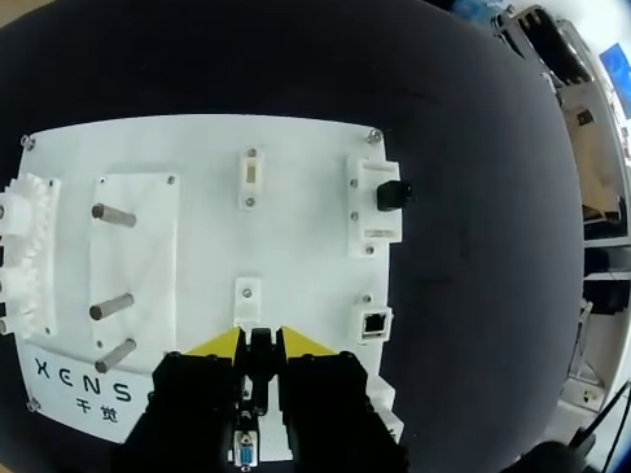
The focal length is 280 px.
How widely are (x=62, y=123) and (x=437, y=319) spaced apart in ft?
1.149

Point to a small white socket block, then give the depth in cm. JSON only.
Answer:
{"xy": [248, 298], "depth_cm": 15.9}

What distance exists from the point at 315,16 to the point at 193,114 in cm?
15.5

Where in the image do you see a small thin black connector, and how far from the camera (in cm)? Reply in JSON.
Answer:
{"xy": [259, 350], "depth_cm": 9.5}

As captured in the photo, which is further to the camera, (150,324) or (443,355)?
(443,355)

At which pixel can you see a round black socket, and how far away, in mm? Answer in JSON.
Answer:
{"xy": [390, 197], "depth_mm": 143}

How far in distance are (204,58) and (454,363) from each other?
0.335 metres

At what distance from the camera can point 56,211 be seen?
12.8cm

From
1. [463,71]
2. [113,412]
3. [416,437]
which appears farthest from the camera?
[463,71]

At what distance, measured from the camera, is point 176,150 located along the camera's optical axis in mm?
155

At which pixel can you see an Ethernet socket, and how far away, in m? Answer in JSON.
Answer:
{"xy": [373, 314], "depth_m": 0.162}

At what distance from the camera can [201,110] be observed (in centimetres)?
16.8

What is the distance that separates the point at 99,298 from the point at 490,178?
1.125ft

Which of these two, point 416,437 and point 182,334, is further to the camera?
point 416,437

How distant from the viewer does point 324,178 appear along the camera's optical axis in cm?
17.7

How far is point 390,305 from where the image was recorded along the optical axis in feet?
0.637

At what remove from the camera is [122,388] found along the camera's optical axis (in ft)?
0.436

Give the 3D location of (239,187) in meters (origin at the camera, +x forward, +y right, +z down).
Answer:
(0.164, -0.047, -0.031)

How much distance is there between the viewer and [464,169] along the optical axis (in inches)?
8.69

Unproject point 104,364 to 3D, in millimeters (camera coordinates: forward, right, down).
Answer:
(94, -101, 66)

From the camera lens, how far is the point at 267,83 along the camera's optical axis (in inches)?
7.10
